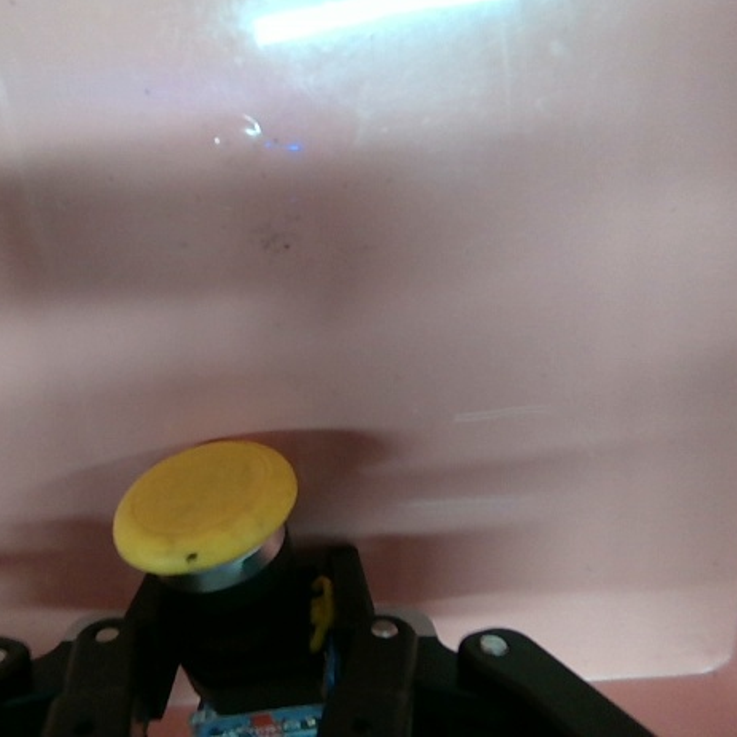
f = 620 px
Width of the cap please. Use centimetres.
3.9 cm

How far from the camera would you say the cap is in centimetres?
12.8 cm

